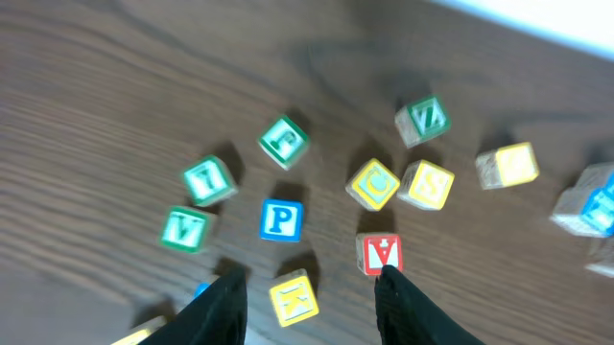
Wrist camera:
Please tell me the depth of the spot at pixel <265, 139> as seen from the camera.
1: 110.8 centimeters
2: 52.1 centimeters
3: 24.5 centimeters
3
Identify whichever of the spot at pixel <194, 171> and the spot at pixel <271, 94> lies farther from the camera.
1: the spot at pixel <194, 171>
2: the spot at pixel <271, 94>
2
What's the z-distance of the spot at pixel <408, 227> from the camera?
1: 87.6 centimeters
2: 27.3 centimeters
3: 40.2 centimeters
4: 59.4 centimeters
2
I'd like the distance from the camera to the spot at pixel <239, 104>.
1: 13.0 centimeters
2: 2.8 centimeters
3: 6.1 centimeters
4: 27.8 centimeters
4
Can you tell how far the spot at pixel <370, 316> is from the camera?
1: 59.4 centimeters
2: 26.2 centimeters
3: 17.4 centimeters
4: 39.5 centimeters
2
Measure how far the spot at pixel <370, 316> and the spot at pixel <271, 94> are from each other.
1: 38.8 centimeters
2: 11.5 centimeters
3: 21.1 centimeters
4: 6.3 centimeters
3
